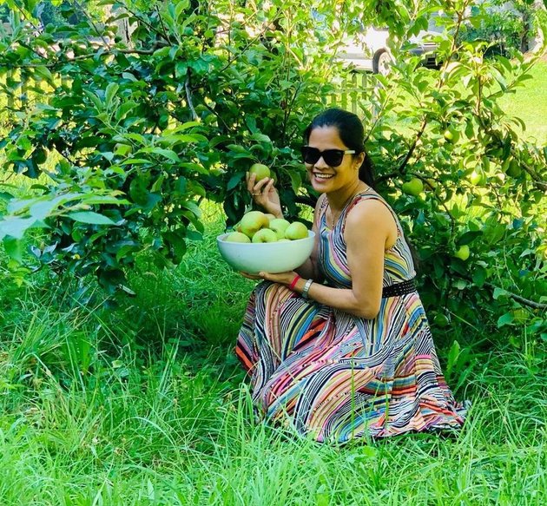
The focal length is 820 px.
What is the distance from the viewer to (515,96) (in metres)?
12.8

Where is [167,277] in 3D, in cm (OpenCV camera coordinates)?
(-57, 13, 435)

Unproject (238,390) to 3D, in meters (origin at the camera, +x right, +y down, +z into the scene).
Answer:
(-0.13, 0.52, 3.09)

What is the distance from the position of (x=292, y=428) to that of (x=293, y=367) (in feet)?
0.97

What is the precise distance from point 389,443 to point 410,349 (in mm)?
389

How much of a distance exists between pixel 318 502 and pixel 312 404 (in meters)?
0.66

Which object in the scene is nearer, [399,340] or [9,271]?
[399,340]

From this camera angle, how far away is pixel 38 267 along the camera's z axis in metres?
3.53

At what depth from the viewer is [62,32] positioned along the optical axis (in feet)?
10.9

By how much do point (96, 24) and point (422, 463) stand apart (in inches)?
86.4

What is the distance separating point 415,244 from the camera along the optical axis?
11.3ft

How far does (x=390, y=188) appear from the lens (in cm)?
361

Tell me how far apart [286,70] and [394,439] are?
5.34 feet

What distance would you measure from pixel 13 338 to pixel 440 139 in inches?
77.9

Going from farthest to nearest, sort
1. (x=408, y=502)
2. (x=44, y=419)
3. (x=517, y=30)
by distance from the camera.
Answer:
(x=517, y=30) → (x=44, y=419) → (x=408, y=502)

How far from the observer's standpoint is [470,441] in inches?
104

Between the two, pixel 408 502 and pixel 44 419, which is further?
pixel 44 419

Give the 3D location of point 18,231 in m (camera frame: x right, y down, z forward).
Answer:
(-0.40, -0.03, 1.28)

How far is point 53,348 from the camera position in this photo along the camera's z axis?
3221mm

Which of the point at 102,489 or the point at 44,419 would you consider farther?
the point at 44,419

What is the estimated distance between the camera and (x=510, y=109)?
11289 mm

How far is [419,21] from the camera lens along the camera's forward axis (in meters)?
3.40

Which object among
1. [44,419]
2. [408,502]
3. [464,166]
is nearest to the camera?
[408,502]
